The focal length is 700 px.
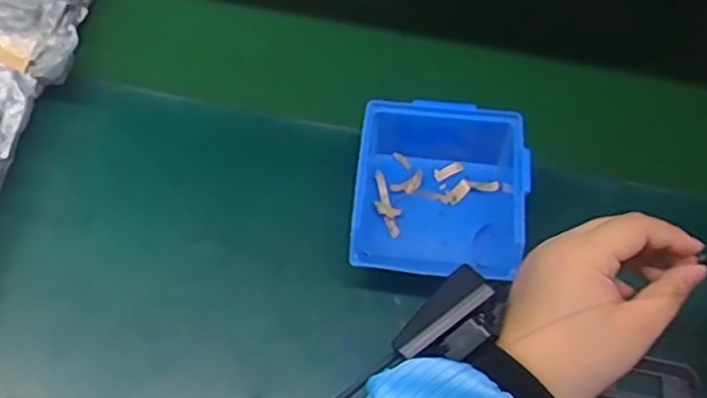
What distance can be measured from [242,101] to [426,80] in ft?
0.589

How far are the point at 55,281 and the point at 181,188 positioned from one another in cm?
12.4

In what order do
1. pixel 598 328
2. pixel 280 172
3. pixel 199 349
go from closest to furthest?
pixel 598 328 → pixel 199 349 → pixel 280 172

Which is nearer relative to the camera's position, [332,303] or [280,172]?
[332,303]

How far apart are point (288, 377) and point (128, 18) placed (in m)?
0.413

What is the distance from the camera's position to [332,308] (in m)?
0.532

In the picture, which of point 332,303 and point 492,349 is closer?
point 492,349

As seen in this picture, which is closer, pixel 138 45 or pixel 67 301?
pixel 67 301

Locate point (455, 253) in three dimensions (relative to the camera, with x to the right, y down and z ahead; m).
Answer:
(0.079, 0.042, 0.542)

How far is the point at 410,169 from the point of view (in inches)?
22.91

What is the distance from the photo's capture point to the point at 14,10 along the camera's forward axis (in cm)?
61.9

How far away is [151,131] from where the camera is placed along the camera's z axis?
0.629 meters

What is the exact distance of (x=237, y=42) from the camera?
67.5 cm

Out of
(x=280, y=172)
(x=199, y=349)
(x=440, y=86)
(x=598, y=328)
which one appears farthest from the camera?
(x=440, y=86)

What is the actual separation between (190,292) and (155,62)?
26.6 cm

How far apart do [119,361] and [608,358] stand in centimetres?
34.0

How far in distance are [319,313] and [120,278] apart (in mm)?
164

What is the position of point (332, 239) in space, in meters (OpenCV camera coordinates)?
(-0.017, 0.032, 0.561)

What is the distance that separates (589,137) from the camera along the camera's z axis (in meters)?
0.666

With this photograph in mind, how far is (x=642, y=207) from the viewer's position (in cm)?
56.7

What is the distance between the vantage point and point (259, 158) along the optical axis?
0.609 m

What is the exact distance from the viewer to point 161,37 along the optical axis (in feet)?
2.282

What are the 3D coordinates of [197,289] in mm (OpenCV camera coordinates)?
(-122, 71, 549)
